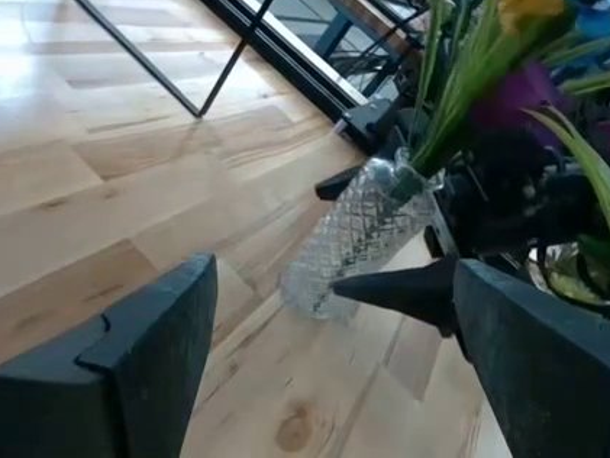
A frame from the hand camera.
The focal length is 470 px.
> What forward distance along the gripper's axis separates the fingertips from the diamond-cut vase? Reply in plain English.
The forward offset of the diamond-cut vase from the gripper's fingertips along the approach axis is 17.2 cm.
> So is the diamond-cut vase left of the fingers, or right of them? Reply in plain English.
Relative to the end effector, the diamond-cut vase falls on the right.
